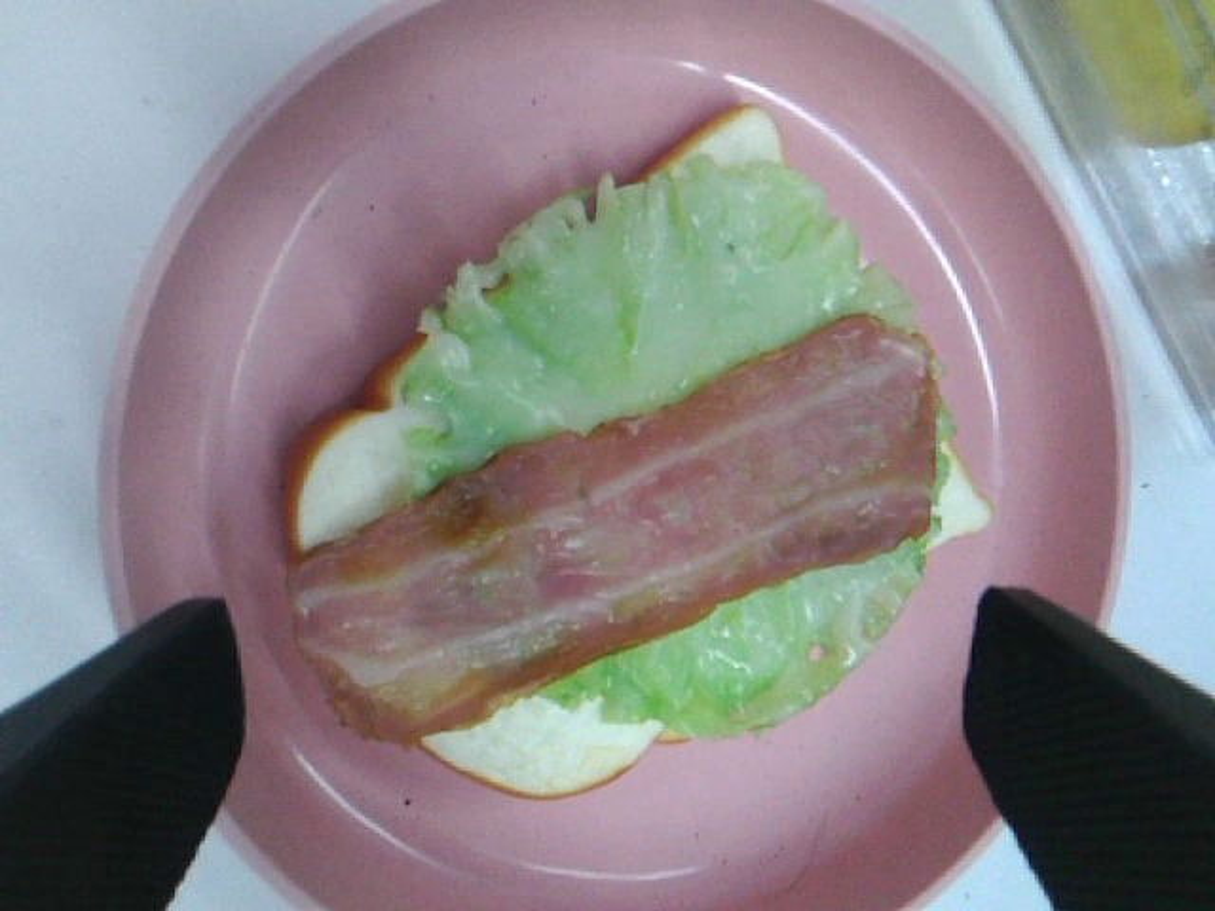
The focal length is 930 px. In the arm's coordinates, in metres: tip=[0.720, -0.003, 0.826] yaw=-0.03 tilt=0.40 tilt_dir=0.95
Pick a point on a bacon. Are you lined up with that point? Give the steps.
Bacon: pixel (572, 551)
Going straight down, the gripper lands at: (527, 569)
Error right in the picture ≈ 0.009 m
Error up in the picture ≈ 0.003 m
Picture right, in the arm's axes = (cos(yaw), sin(yaw)) = (cos(-0.03), sin(-0.03)) = (1.000, -0.030)
Picture up, in the arm's axes = (-sin(yaw), cos(yaw)) = (0.030, 1.000)
Move = error right × picture right + error up × picture up = 0.009 × (1.000, -0.030) + 0.003 × (0.030, 1.000) = (0.009, 0.003) m
Target = tip + move = (0.720, -0.003) + (0.009, 0.003) = (0.729, 0.000) m
Distance to move = √(0.009² + 0.003²) = 0.009 m
Lined up (within 0.02 m)? 0.009 < 0.02, so yes
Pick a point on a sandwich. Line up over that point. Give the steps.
Sandwich: pixel (652, 479)
Going straight down, the gripper lands at: (527, 569)
Error right in the picture ≈ 0.024 m
Error up in the picture ≈ 0.018 m
Picture right, in the arm's axes = (cos(yaw), sin(yaw)) = (cos(-0.03), sin(-0.03)) = (1.000, -0.030)
Picture up, in the arm's axes = (-sin(yaw), cos(yaw)) = (0.030, 1.000)
Move = error right × picture right + error up × picture up = 0.024 × (1.000, -0.030) + 0.018 × (0.030, 1.000) = (0.025, 0.017) m
Target = tip + move = (0.720, -0.003) + (0.025, 0.017) = (0.745, 0.014) m
Distance to move = √(0.025² + 0.017²) = 0.030 m
Lined up before the move (within 0.02 m)? 0.030 ≥ 0.02, so no
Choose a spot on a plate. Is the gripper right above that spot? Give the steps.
Plate: pixel (386, 166)
Going straight down, the gripper lands at: (527, 569)
Error right in the picture ≈ -0.025 m
Error up in the picture ≈ 0.078 m
Picture right, in the arm's axes = (cos(yaw), sin(yaw)) = (cos(-0.03), sin(-0.03)) = (1.000, -0.030)
Picture up, in the arm's axes = (-sin(yaw), cos(yaw)) = (0.030, 1.000)
Move = error right × picture right + error up × picture up = -0.025 × (1.000, -0.030) + 0.078 × (0.030, 1.000) = (-0.023, 0.079) m
Target = tip + move = (0.720, -0.003) + (-0.023, 0.079) = (0.697, 0.076) m
Distance to move = √((-0.023)² + 0.079²) = 0.082 m
Lined up (within 0.02 m)? 0.082 ≥ 0.02, so no
